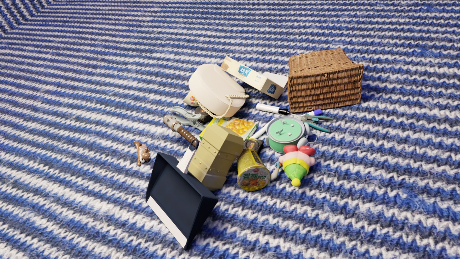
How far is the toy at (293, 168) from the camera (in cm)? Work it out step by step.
Endpoints: (307, 145), (292, 185)
Real span ≈ 12.6 cm
Span in the image = √((307 - 292)² + (185 - 145)²) = 43 px
Focal length ≈ 330 px
Depth = focal length × real span / span in the image = 330 × 12.6 / 43 = 96.7 cm
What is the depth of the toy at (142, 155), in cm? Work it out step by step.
Endpoints: (135, 140), (139, 166)
Real span ≈ 9.2 cm
Span in the image = √((139 - 135)² + (166 - 140)²) = 26 px
Depth = focal length × real span / span in the image = 330 × 9.2 / 26 = 116.8 cm
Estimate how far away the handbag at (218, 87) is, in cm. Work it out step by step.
Endpoints: (193, 72), (237, 111)
Real span ≈ 21.5 cm
Span in the image = √((237 - 193)² + (111 - 72)²) = 59 px
Depth = focal length × real span / span in the image = 330 × 21.5 / 59 = 120.3 cm
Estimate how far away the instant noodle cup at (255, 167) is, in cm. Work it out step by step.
Endpoints: (251, 148), (251, 191)
Real span ≈ 13.0 cm
Span in the image = 191 - 148 = 43 px
Depth = focal length × real span / span in the image = 330 × 13.0 / 43 = 99.8 cm
